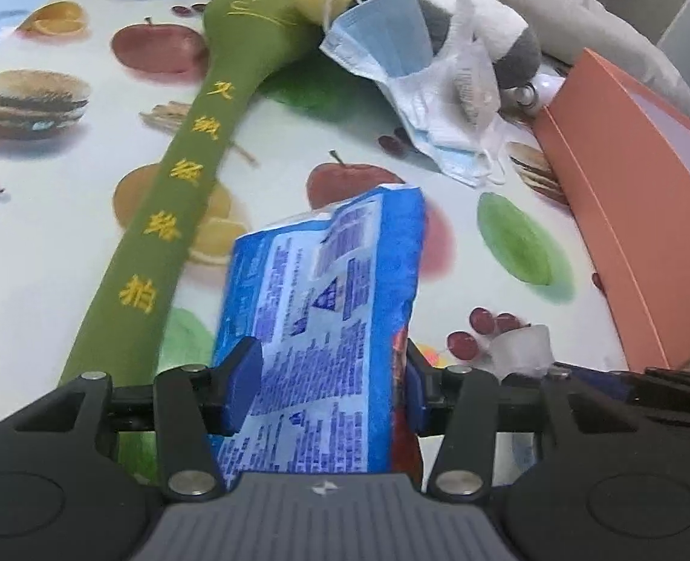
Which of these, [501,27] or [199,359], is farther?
[501,27]

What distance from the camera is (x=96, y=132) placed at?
24.1 centimetres

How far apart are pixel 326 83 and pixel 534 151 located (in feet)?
0.765

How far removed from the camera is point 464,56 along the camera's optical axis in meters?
0.346

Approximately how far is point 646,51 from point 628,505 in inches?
40.09

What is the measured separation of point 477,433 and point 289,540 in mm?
42

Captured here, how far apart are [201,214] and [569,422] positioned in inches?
8.21

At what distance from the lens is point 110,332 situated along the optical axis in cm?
15.3

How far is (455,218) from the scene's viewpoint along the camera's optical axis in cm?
31.5

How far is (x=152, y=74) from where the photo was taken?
293mm

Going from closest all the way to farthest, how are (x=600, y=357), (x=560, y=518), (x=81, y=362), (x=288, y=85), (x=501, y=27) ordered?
(x=560, y=518)
(x=81, y=362)
(x=600, y=357)
(x=288, y=85)
(x=501, y=27)

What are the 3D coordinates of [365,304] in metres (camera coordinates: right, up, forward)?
(0.006, -0.007, 0.141)

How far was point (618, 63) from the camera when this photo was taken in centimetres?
68.6

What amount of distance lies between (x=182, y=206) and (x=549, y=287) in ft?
0.835

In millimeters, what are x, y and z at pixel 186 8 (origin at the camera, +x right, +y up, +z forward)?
(-154, 263, 364)

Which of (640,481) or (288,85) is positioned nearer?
(640,481)

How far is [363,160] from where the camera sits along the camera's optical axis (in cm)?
31.7

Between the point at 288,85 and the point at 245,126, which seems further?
the point at 288,85

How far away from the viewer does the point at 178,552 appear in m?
0.047

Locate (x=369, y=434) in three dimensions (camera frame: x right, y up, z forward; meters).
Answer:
(0.007, -0.041, 0.115)

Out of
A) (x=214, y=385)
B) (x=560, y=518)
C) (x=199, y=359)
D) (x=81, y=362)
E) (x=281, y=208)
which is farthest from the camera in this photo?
(x=281, y=208)

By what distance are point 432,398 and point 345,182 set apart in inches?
8.30

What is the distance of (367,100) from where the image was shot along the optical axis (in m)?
0.368
